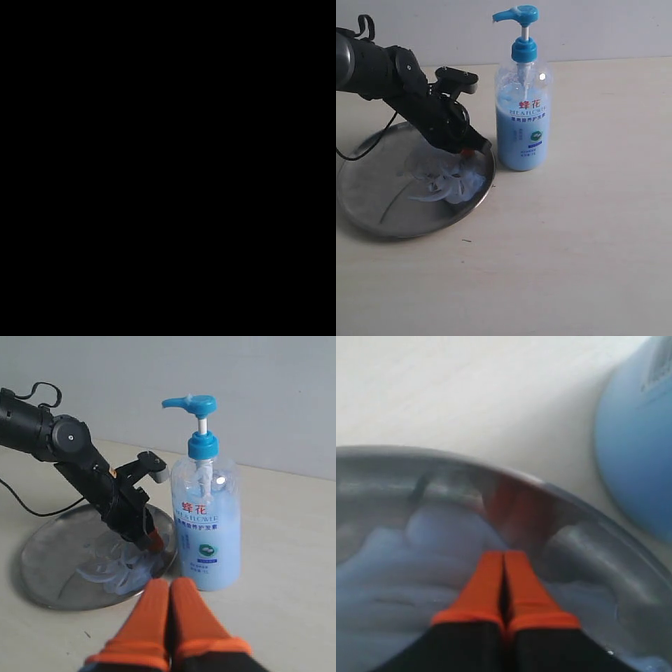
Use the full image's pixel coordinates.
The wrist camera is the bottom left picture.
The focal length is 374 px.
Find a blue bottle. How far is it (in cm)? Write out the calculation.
Position in the image: (207, 533)
Edge pixels: (172, 496), (238, 490)
Span in the image = sqrt((238 - 172)^2 + (496 - 490)^2) = 66 px
Real span ≈ 8.1 cm
Distance from the camera = focal length * real span / span in the image = 374 * 8.1 / 66 = 45.9 cm
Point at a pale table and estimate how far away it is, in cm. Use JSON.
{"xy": [318, 587], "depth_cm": 51.0}
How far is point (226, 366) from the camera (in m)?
0.693
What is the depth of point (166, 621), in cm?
9.4
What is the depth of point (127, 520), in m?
0.516
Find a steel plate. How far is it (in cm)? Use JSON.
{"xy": [44, 565], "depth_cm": 60.7}
